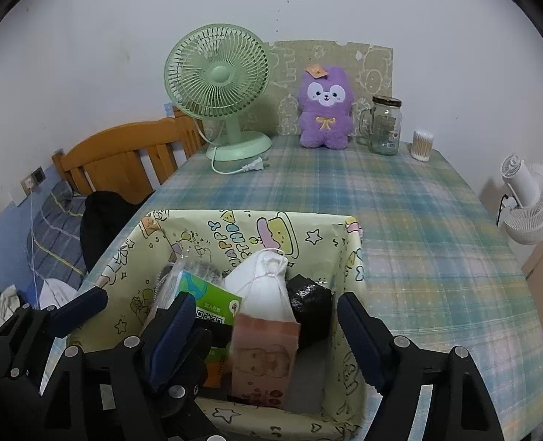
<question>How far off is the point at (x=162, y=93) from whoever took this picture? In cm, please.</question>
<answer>Roughly 58.3 cm from the viewpoint.</answer>
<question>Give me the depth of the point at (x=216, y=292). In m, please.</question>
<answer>It's roughly 0.147 m from the lens.</answer>
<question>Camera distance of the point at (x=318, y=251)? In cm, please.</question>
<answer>18.9 cm.</answer>
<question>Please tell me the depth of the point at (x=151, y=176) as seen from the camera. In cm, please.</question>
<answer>Roughly 79.1 cm.</answer>
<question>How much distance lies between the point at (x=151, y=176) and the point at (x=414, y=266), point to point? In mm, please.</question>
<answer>Just about 879 mm.</answer>
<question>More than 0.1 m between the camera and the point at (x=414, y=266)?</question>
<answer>yes</answer>
